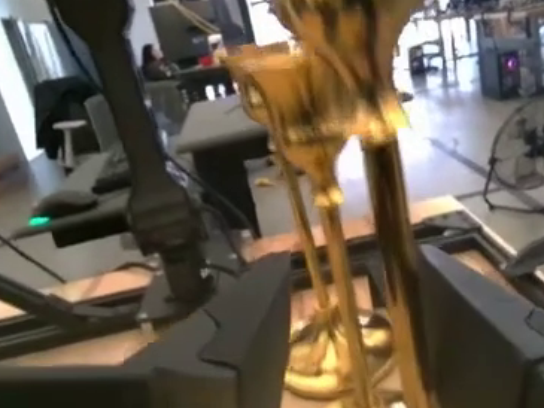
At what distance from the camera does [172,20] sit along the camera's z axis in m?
3.543

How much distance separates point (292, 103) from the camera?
0.126m

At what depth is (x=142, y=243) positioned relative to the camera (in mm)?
578

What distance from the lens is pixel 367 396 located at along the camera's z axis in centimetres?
18.1

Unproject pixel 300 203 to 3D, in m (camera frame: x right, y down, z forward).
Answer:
(0.014, -0.001, 0.229)

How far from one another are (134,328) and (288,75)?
55.5 cm

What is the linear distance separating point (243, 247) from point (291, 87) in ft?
2.042

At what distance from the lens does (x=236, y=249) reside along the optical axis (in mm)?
697

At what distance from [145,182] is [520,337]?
1.707 ft

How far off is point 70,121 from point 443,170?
2808mm

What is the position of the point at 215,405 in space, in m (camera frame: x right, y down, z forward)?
(-0.005, 0.020, 0.049)

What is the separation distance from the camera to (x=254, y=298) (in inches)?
3.06

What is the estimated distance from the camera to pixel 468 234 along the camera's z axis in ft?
1.967

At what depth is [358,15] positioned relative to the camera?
0.063 m

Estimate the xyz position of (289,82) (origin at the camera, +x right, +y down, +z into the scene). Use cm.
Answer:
(0.5, -3.2, 12.5)

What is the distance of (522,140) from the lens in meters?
2.390

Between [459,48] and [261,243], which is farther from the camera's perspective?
[459,48]

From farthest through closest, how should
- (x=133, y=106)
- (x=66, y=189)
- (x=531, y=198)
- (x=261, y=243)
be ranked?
(x=531, y=198) → (x=66, y=189) → (x=261, y=243) → (x=133, y=106)

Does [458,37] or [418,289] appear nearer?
[418,289]

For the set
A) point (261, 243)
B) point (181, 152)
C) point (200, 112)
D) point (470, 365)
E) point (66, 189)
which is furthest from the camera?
point (200, 112)

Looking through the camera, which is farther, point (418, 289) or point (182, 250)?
point (182, 250)

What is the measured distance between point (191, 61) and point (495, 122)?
101.04 inches

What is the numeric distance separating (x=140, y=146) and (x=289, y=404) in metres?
0.378
